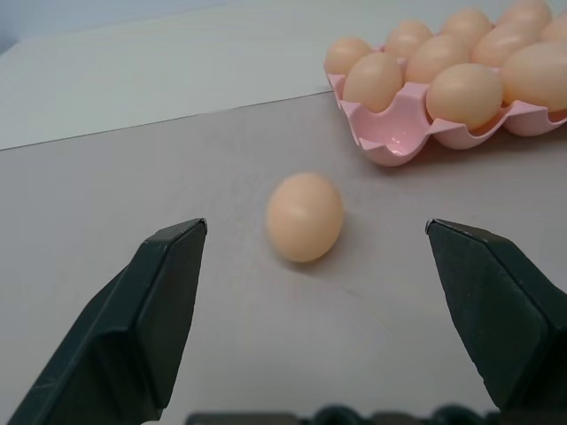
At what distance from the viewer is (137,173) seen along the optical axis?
0.835 ft

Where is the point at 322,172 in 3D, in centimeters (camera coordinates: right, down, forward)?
(2.6, -2.8, 23.0)

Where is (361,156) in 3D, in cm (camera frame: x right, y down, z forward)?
(5.3, -4.0, 23.8)

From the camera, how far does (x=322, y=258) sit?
0.181 metres

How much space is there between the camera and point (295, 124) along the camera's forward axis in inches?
10.96

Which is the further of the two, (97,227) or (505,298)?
(97,227)

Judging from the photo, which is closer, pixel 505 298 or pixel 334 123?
pixel 505 298

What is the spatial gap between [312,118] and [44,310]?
22.1 cm

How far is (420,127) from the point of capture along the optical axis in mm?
218

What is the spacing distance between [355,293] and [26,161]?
29.1 cm

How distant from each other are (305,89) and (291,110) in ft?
0.118

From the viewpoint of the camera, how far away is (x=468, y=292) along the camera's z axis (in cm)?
8.2

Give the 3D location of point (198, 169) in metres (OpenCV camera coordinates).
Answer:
(-0.061, -0.032, 0.249)

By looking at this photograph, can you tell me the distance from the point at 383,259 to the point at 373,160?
70 millimetres

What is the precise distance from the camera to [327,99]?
0.300 meters

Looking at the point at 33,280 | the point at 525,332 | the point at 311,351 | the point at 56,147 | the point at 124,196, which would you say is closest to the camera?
the point at 525,332

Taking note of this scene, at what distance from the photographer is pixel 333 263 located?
178 millimetres

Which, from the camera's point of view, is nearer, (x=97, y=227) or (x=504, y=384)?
(x=504, y=384)

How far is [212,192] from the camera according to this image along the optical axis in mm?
229

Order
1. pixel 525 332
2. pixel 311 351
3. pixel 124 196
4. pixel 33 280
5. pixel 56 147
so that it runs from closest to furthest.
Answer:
pixel 525 332
pixel 311 351
pixel 33 280
pixel 124 196
pixel 56 147

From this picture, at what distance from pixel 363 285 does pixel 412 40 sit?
0.656ft

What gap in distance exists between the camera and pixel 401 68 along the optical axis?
24.6 centimetres

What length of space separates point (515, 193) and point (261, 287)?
0.502 ft
